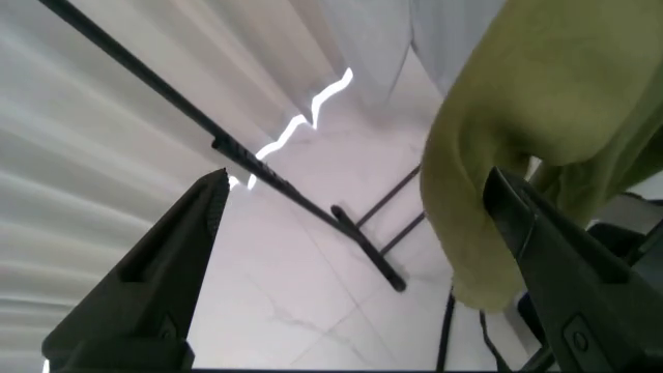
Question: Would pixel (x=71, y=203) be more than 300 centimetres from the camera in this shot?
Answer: No.

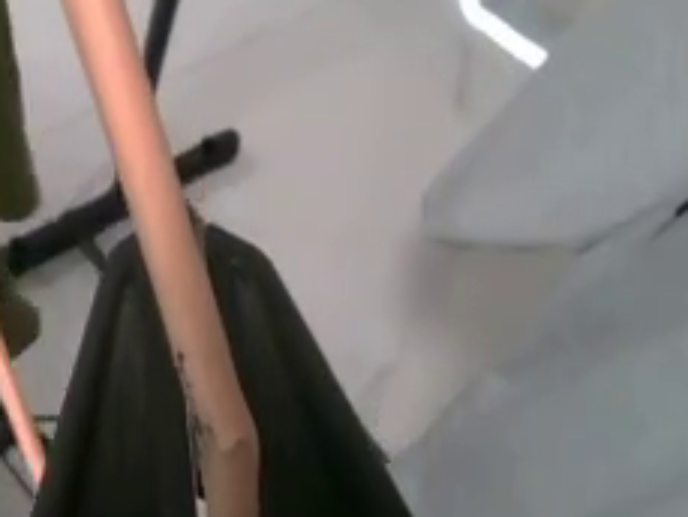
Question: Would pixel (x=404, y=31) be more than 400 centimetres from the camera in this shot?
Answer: No.

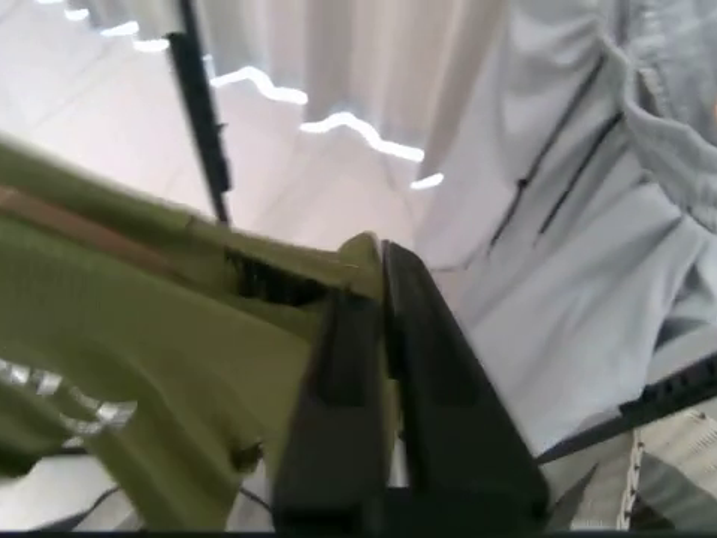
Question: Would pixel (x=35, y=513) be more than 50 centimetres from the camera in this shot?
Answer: Yes.

